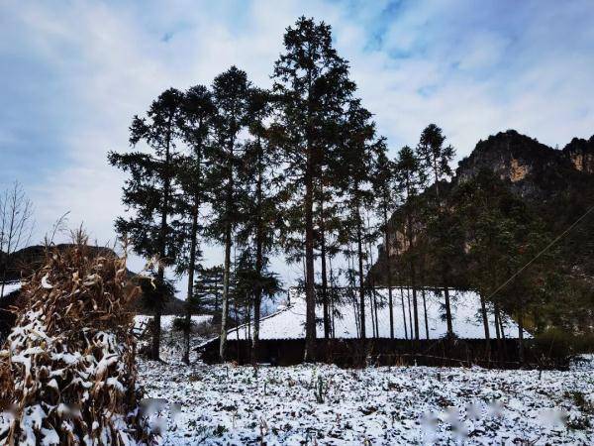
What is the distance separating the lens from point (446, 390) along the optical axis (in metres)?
8.83

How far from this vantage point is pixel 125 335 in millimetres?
2793

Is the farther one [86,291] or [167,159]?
[167,159]

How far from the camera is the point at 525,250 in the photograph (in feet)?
69.2

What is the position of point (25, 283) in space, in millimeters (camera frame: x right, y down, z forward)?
(-2147, 481, 2730)

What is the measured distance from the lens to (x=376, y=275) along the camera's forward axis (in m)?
23.3

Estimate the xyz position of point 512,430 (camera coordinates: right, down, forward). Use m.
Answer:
(3.62, 3.49, 5.82)

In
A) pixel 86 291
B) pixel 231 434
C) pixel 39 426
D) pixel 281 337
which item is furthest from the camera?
pixel 281 337

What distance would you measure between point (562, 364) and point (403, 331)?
1000cm

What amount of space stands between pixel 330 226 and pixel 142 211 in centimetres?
1016

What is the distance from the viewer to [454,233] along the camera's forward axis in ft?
75.3

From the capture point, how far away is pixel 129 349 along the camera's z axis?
9.18ft

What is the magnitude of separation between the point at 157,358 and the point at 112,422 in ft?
57.9

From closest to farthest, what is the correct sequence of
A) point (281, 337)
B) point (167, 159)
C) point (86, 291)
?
point (86, 291)
point (167, 159)
point (281, 337)

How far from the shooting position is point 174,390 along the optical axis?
935 centimetres

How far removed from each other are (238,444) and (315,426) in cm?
137

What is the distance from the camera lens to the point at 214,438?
5.03 meters

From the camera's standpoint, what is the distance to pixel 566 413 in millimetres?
6973

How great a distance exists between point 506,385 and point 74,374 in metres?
11.6

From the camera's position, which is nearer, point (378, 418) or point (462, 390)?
point (378, 418)

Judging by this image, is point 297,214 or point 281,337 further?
point 281,337

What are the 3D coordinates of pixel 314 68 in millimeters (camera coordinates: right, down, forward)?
(801, -7121, 15984)

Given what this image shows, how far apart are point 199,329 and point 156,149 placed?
1281 inches
